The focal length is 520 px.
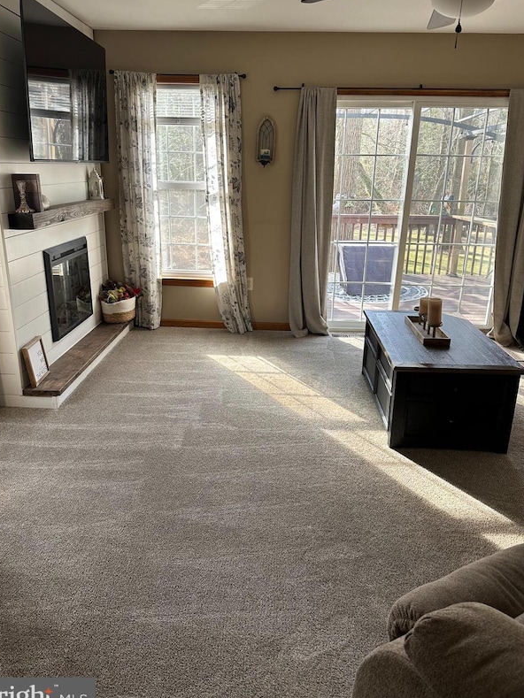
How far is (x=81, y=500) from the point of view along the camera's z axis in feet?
8.28

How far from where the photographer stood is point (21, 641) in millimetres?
1757

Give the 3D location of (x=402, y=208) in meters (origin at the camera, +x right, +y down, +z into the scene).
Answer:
(1.31, -1.31, 4.84)

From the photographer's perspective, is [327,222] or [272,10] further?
[327,222]

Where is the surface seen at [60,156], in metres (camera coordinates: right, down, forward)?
(-1.37, -1.31, 3.49)

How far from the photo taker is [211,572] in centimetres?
210

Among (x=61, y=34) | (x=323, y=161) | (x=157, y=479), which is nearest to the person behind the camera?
(x=157, y=479)

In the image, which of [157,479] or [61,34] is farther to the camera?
[61,34]

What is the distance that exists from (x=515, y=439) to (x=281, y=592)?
1.93 meters

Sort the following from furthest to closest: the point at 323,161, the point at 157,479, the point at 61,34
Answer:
the point at 323,161 > the point at 61,34 > the point at 157,479

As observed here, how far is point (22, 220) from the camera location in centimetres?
311

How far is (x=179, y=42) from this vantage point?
4.41 metres

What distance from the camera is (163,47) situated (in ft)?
14.5

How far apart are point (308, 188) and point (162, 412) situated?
2454 millimetres

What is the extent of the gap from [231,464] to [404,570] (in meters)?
1.08

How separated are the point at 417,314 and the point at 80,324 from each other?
273 cm

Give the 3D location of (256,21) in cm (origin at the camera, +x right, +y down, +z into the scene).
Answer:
(-5, -256, 402)

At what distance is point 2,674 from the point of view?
1.64m

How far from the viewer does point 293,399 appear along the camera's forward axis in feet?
12.0

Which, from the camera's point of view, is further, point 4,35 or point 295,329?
point 295,329

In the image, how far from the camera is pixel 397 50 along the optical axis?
173 inches

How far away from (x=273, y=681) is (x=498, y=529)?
129 centimetres

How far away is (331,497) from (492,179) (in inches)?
141
